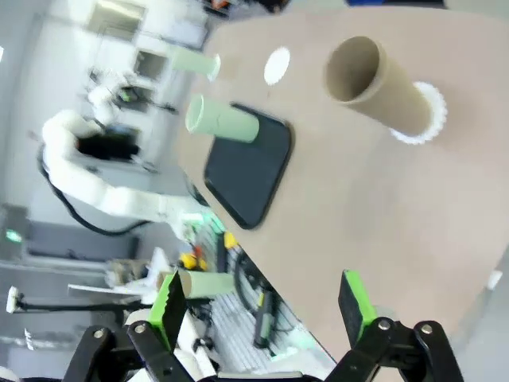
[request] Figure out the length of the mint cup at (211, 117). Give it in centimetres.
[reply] 17.8 cm.
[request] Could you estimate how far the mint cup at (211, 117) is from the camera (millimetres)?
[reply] 598 mm.
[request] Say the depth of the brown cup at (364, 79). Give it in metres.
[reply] 0.329 m.
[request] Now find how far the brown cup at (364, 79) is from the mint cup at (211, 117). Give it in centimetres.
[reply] 35.9 cm.
